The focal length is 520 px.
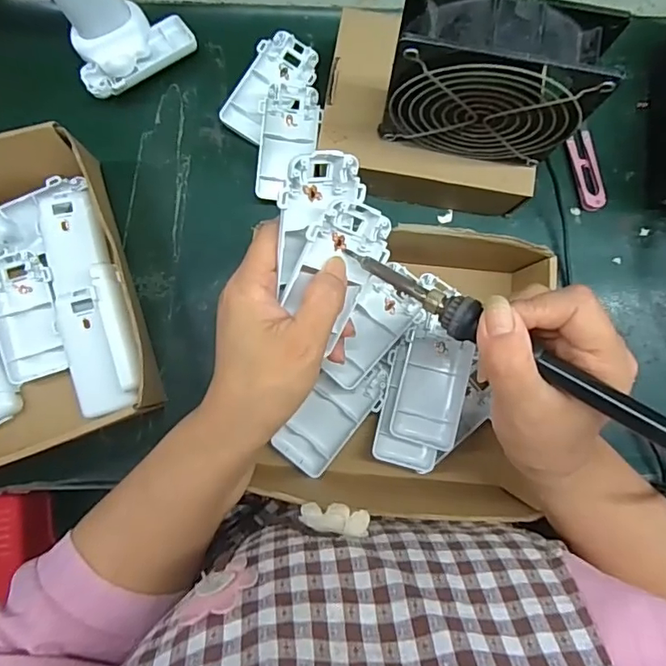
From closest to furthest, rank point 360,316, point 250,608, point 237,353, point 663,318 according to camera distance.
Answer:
point 250,608 < point 237,353 < point 360,316 < point 663,318

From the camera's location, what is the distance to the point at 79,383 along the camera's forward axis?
1.256ft

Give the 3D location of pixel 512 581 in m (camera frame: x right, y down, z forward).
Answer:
(0.089, 0.120, 0.271)

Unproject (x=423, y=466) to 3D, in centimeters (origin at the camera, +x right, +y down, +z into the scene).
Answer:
(6.5, 9.2, 38.2)

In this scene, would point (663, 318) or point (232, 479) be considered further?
point (663, 318)

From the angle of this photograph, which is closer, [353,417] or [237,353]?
[237,353]

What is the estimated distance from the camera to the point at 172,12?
0.412 meters

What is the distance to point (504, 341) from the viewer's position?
0.809 feet

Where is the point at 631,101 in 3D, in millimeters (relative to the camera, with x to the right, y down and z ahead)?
(262, -205, 432)

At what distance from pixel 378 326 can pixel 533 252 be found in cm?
12.0

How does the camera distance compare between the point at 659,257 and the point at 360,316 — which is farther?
the point at 659,257

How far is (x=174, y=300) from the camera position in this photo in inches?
16.11

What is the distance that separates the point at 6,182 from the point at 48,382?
0.595ft

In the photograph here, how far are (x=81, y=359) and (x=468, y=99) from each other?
1.047 feet

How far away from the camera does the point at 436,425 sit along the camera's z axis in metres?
0.379

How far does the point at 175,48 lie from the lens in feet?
1.339

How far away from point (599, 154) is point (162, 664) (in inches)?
18.08

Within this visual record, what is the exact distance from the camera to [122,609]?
1.035 ft

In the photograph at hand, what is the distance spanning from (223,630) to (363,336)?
0.200m

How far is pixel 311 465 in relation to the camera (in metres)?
0.395

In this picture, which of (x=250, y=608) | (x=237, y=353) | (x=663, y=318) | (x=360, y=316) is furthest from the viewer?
(x=663, y=318)

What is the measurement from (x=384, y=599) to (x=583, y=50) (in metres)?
0.303

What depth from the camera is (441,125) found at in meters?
0.328
